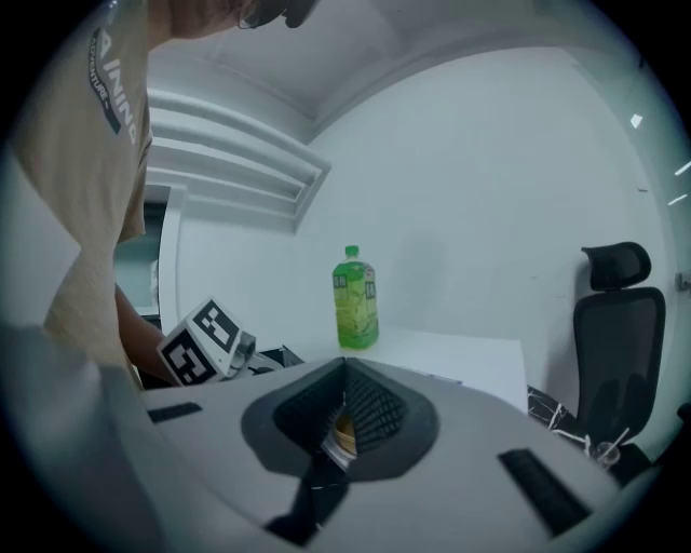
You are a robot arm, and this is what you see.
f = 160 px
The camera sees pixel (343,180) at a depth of 1036 mm.
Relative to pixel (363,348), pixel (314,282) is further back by 904 mm.
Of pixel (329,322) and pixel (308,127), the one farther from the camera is pixel (308,127).
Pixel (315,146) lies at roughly 1267 mm from the camera.
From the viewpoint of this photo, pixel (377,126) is 856 mm away.
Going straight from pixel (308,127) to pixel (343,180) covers 1168 mm.
